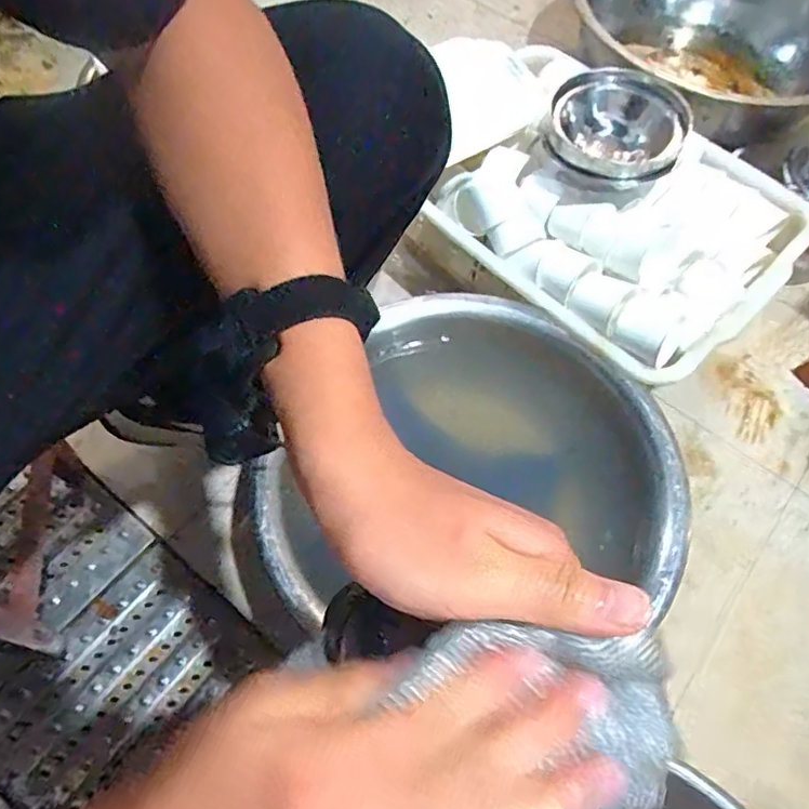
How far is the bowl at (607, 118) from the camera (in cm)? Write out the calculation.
Edge pixels: (539, 126), (693, 126)
True size ≈ 19.6 cm
Apparent size = 693 - 539 = 154 px
Focal length ≈ 610 px
Depth = focal length · true size / apparent size = 610 · 19.6 / 154 = 77.6 cm
